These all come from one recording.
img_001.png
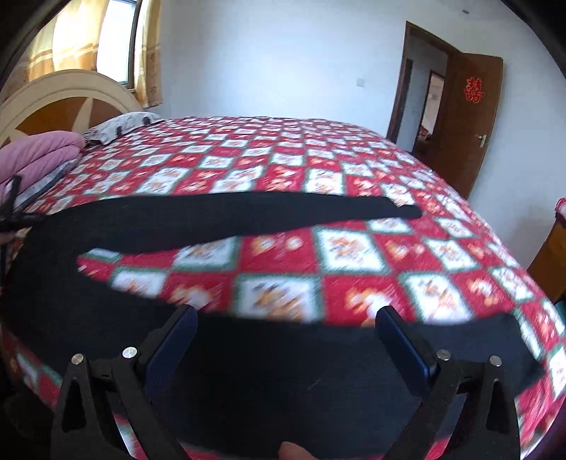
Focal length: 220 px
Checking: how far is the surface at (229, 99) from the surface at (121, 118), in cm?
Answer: 134.3
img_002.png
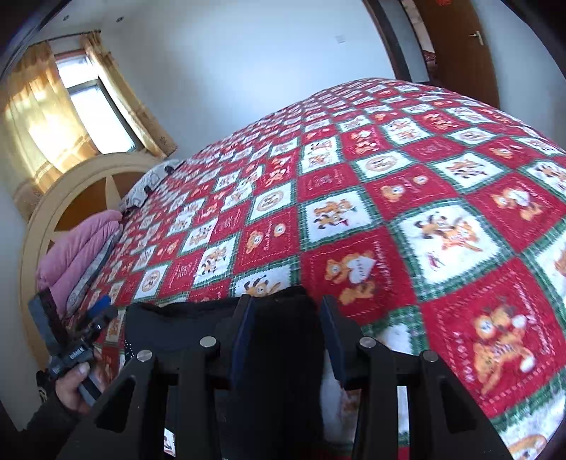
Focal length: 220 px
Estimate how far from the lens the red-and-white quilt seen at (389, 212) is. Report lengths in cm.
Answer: 20.6
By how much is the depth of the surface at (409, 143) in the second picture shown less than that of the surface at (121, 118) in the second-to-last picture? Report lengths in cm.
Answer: 50.4
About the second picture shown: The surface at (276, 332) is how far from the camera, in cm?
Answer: 16.4
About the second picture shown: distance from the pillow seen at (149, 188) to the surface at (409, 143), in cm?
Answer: 132.3
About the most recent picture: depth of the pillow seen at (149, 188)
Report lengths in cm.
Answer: 110.3
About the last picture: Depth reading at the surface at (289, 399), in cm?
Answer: 12.6
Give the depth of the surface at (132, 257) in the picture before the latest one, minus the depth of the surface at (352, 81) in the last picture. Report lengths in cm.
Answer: -82.4
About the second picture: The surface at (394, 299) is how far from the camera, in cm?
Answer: 13.9
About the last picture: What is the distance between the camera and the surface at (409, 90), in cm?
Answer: 54.4
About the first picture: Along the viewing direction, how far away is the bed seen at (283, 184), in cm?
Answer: 43.3
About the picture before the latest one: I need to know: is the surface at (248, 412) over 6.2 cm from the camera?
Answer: yes
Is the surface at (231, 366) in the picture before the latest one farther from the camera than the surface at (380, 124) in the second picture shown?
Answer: no
